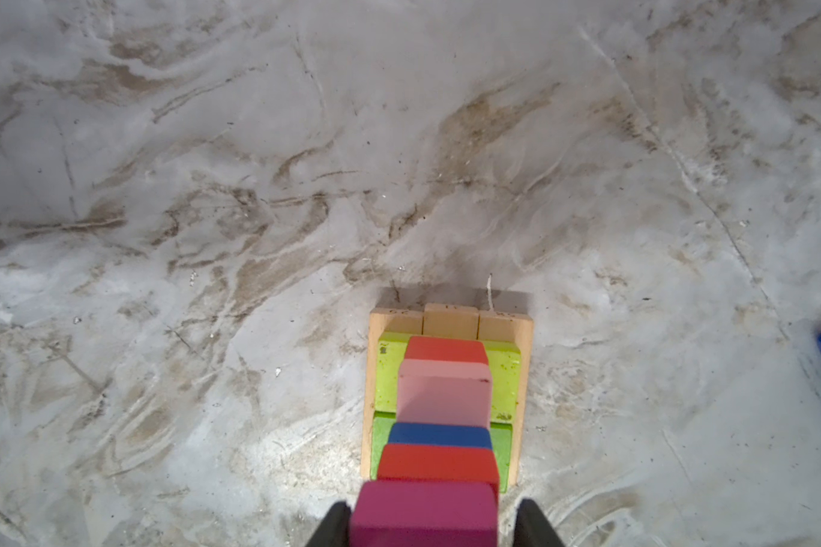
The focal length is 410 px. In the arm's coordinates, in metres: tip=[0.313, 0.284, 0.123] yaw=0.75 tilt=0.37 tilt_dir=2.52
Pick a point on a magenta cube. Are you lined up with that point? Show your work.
Magenta cube: pixel (422, 534)
Spot straight below the gripper: (429, 524)
Offset right in the image ≈ 0.000 m
Offset up in the image ≈ 0.007 m (measured in the arm's xy plane; from this camera angle, the point appears below the landing spot)
Image right, in the arm's axes = (cos(yaw), sin(yaw)) = (cos(0.75), sin(0.75)) = (0.732, 0.682)
Image up, in the arm's axes = (-sin(yaw), cos(yaw)) = (-0.682, 0.732)
Move = offset right × image right + offset up × image up = 0.000 × (0.732, 0.682) + 0.007 × (-0.682, 0.732) = (-0.005, 0.005) m
Target = tip + move = (0.313, 0.284) + (-0.005, 0.005) = (0.308, 0.289) m
Distance to move = √((-0.005)² + 0.005²) = 0.007 m
Lined up (within 0.02 m)? 0.007 < 0.02, so yes
